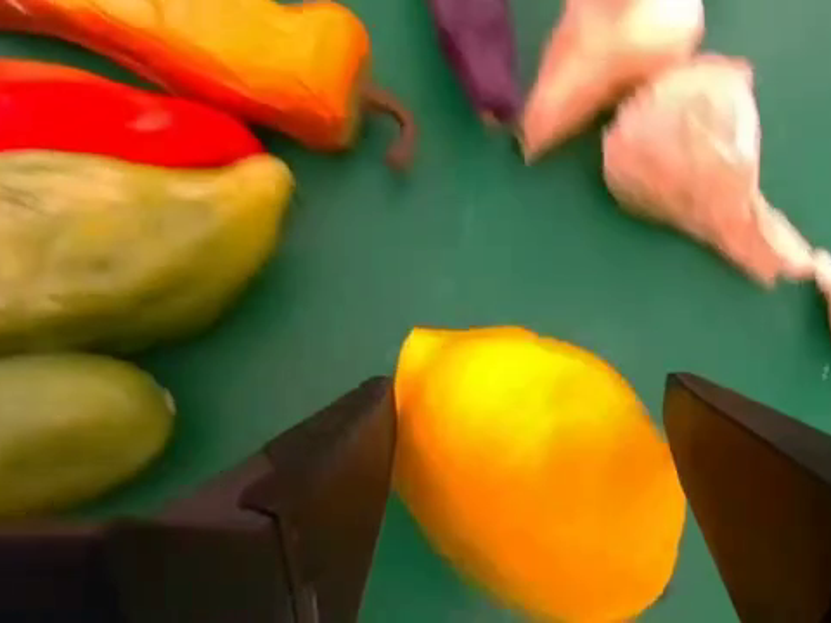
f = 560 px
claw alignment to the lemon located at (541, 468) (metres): 0.003 to the right, 0.009 down
